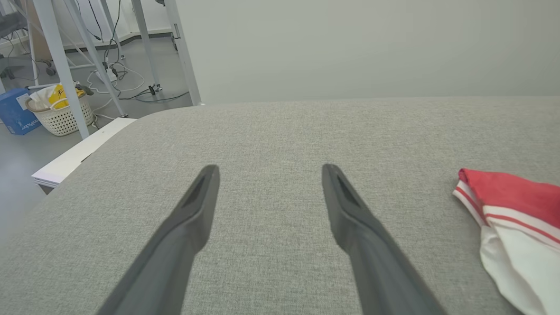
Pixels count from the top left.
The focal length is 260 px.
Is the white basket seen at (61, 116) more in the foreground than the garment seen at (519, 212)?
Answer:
no
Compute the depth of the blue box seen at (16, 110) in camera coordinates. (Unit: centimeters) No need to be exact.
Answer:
120 centimeters
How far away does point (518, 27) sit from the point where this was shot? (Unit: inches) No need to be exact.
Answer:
21 inches
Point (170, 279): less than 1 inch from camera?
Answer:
no
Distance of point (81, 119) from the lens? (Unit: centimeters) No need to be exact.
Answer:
98 centimeters
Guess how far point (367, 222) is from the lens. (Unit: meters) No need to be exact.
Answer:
0.08 meters
